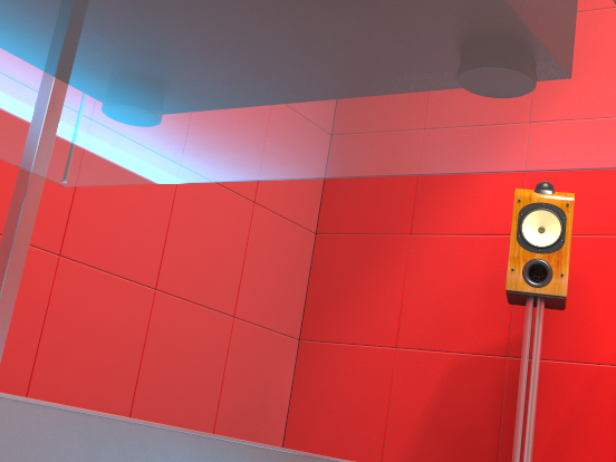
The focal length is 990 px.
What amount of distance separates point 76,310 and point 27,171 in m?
2.29

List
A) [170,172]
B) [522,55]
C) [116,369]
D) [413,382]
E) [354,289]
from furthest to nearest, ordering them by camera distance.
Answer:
1. [354,289]
2. [413,382]
3. [116,369]
4. [170,172]
5. [522,55]

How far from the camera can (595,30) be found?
1.91 ft

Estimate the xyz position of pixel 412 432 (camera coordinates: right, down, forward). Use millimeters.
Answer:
(424, 818, 4128)

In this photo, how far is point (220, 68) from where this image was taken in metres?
0.73

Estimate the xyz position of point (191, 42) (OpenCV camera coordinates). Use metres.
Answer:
(-0.08, -0.13, 0.69)

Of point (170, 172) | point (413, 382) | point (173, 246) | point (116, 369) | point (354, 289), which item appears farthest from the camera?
point (354, 289)

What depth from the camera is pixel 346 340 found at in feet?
14.5

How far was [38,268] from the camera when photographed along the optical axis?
328cm

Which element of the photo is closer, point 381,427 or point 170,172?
point 170,172

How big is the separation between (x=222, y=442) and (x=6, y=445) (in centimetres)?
77

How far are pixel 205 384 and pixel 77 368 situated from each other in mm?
702

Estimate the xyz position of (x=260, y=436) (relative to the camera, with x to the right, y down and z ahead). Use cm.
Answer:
(-20, 88, 431)

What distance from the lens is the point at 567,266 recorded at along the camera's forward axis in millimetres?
3415

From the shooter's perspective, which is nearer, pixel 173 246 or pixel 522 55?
pixel 522 55

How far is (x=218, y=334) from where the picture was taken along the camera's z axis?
4067 millimetres

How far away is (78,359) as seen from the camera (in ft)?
11.3

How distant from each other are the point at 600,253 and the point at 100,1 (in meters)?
3.50

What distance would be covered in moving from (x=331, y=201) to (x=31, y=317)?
1.79 m

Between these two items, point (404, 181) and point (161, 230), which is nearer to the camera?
point (161, 230)

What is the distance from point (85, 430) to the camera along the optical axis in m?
2.39

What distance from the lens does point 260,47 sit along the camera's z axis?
2.24 feet

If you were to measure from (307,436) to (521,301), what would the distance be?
1.30 metres
